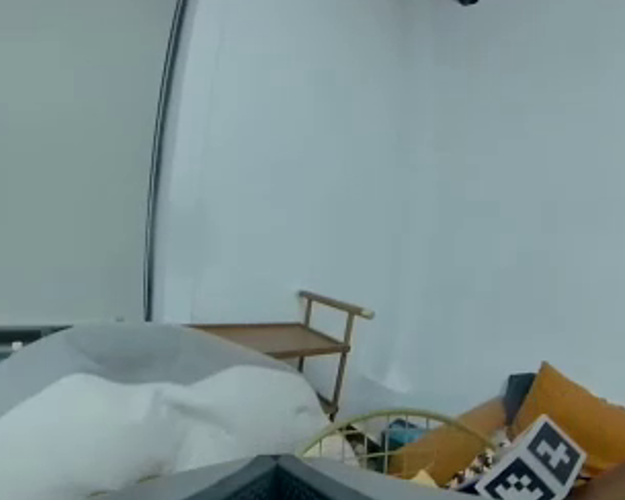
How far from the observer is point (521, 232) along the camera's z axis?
1114mm

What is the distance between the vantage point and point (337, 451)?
1.754ft

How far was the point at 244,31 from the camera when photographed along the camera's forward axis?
1015mm

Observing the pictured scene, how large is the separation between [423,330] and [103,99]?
1.590 metres

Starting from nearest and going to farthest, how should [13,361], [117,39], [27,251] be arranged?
[13,361] < [27,251] < [117,39]

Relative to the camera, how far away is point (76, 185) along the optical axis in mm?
863

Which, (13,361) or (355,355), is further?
(355,355)

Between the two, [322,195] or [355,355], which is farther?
[355,355]

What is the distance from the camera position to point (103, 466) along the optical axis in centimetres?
26.4

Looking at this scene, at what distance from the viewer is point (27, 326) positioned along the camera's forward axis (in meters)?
0.772

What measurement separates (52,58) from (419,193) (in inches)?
61.96

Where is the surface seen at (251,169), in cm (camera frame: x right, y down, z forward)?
(-21.0, -28.7, 106.7)

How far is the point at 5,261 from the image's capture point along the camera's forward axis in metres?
0.730

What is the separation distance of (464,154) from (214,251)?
112.2 cm

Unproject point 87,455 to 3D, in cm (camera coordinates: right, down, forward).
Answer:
(-26.2, 23.7, 25.4)

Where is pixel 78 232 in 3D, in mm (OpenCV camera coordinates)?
(-780, -83, 876)

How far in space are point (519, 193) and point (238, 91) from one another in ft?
3.621

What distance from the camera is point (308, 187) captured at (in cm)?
120.7

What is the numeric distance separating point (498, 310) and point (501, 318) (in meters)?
0.033

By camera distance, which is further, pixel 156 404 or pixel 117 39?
pixel 117 39

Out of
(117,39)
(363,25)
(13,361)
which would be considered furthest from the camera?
(363,25)

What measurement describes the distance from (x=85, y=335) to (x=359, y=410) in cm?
142.1

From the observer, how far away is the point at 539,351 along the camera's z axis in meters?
1.000
